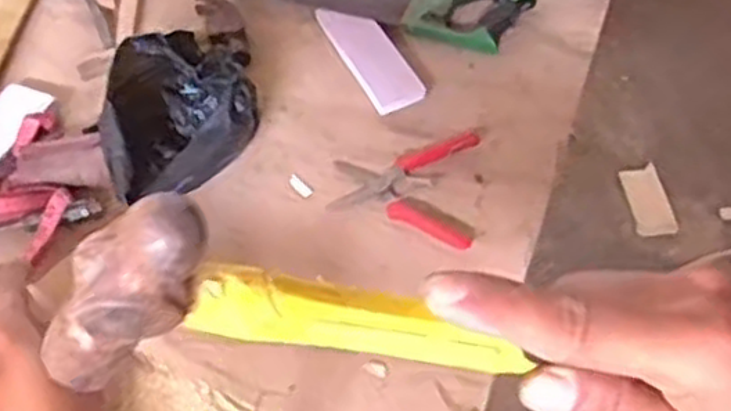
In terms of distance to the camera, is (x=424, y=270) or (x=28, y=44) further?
(x=28, y=44)

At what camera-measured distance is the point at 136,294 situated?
8.99 inches

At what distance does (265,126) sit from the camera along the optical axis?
3.596 ft

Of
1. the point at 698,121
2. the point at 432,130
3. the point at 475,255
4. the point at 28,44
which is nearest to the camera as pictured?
the point at 475,255

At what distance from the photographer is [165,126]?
43.10 inches

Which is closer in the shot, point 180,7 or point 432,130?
point 432,130

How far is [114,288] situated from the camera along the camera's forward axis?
22.8cm

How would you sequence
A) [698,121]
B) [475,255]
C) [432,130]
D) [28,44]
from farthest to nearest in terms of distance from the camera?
[698,121], [28,44], [432,130], [475,255]

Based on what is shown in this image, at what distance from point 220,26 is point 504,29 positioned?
0.367 m

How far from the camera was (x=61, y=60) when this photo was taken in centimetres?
117.1

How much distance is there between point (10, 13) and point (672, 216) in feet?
4.501

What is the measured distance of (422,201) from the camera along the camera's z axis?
3.352 ft

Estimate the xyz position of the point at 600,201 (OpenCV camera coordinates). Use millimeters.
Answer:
(481, -11, 1928)

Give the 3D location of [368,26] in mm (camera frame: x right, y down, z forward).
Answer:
(4, -231, 1174)

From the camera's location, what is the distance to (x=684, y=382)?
0.947 feet

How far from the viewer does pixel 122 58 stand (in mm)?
1033

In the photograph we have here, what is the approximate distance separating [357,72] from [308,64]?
0.067 metres

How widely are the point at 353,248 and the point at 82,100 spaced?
0.417m

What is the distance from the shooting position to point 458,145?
3.419ft

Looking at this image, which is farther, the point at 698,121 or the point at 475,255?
the point at 698,121

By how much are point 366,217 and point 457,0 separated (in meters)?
0.342

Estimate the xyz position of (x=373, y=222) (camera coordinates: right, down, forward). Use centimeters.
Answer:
(0.7, 1.7, 101.3)

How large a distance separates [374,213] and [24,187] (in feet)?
1.309
